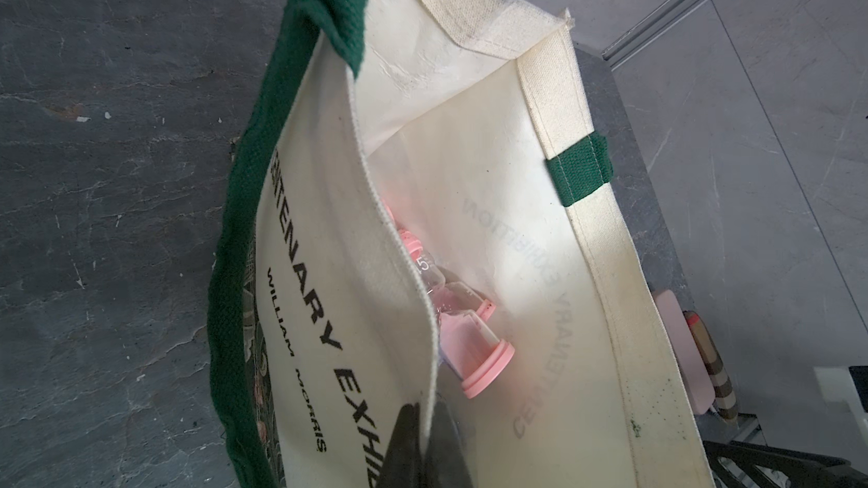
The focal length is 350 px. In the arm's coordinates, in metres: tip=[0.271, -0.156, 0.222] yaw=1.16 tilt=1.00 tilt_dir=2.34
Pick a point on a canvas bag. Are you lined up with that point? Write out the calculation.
Canvas bag: pixel (521, 255)
Going straight down, the gripper lands at: (283, 412)
Gap right in the picture ≈ 0.129 m
Gap up in the picture ≈ 0.098 m
Picture right, in the arm's axes = (cos(yaw), sin(yaw)) = (cos(1.16), sin(1.16)) = (0.399, 0.917)
Picture up, in the arm's axes = (-sin(yaw), cos(yaw)) = (-0.917, 0.399)
Move = gap right × picture right + gap up × picture up = 0.129 × (0.399, 0.917) + 0.098 × (-0.917, 0.399) = (-0.038, 0.157) m
New position = tip + move = (0.271, -0.156) + (-0.038, 0.157) = (0.233, 0.001) m
Length of the move = √((-0.038)² + 0.157²) = 0.162 m
Lined up (within 0.02 m)? 0.162 ≥ 0.02, so no
